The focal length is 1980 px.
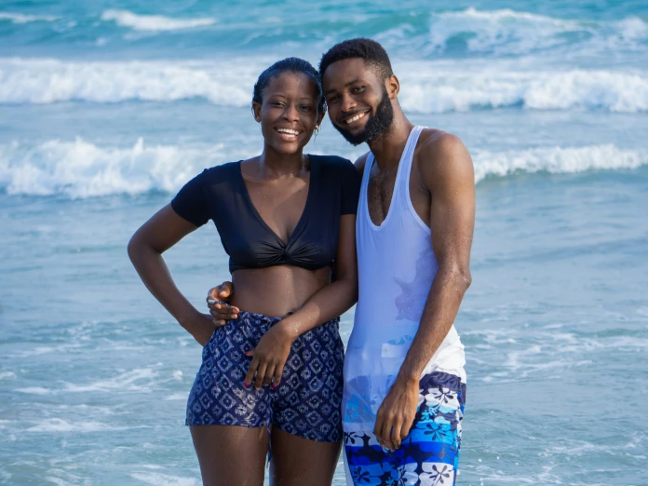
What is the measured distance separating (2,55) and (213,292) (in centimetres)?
4050

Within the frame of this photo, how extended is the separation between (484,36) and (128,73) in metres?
8.42

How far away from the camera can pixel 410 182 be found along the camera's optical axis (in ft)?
20.0

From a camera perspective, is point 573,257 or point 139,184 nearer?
point 573,257

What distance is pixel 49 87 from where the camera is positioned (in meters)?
36.2

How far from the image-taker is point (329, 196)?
6375 millimetres

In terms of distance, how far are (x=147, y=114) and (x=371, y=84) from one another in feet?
84.6

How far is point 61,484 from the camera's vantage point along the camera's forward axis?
912cm

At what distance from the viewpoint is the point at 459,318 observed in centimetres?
1317

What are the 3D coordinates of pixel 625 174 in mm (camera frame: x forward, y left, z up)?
(21836, -3331, 757)

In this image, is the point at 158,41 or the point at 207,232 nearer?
the point at 207,232

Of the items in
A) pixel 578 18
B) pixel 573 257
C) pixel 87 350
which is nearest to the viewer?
pixel 87 350

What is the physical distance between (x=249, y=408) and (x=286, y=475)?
33 centimetres

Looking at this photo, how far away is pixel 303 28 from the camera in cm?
4500

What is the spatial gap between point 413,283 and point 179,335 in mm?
6989

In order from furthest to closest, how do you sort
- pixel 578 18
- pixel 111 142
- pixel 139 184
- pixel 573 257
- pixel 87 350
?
pixel 578 18 > pixel 111 142 > pixel 139 184 > pixel 573 257 > pixel 87 350

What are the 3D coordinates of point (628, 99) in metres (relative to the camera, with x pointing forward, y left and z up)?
(29.73, -4.59, 2.17)

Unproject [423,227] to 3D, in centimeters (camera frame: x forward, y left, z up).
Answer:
(601, -30, 5)

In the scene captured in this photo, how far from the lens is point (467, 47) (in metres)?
40.7

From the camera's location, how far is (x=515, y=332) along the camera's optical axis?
12570 millimetres

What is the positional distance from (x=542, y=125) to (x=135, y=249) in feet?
69.2

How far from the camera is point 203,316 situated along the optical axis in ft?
21.8
